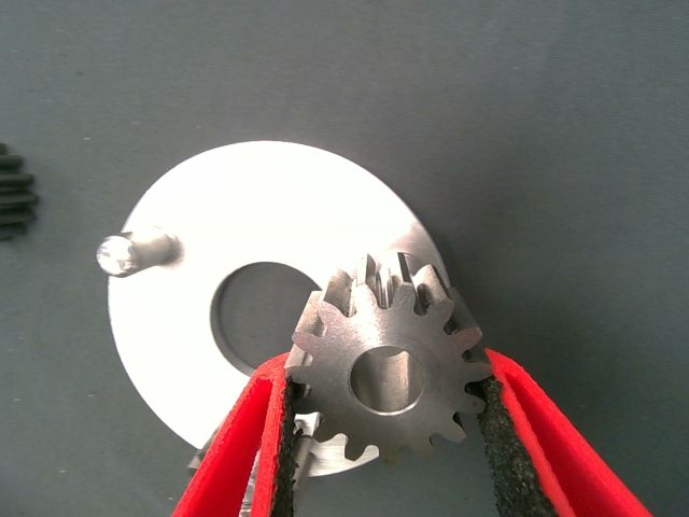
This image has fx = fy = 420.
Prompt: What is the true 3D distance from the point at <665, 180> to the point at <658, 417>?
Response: The distance is about 8.7 cm.

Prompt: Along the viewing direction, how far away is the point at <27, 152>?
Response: It's 16.3 cm away.

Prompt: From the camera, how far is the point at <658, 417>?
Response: About 15.3 cm.

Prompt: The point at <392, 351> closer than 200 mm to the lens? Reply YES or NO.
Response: YES

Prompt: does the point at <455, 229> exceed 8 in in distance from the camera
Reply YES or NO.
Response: NO

